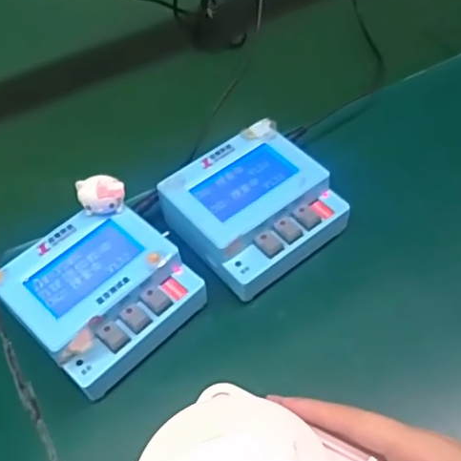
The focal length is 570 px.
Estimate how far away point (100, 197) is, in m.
0.369
